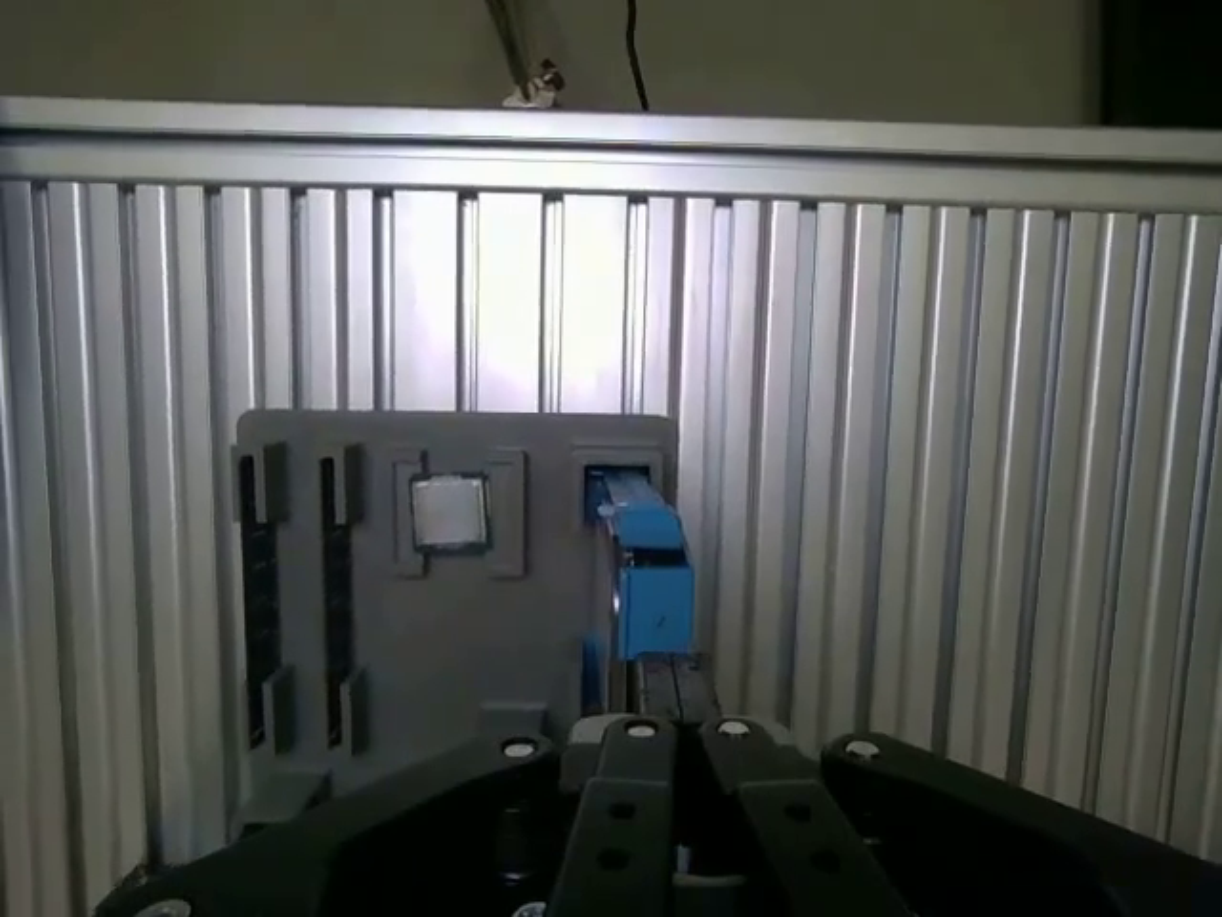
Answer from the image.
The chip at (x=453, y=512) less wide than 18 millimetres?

no

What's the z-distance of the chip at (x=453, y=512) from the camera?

approximately 13.6 inches

